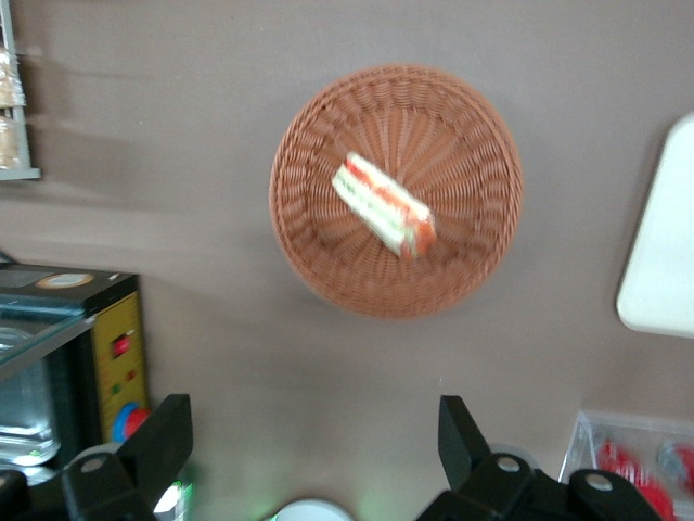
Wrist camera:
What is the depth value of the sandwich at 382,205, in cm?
Around 44.3cm.

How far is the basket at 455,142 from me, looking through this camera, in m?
Around 0.506m.

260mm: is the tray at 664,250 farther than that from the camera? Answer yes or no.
Yes.

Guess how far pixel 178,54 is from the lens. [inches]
Around 20.3in.

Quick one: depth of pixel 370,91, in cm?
Around 47.4cm.

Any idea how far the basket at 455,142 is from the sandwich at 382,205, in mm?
Around 142mm.

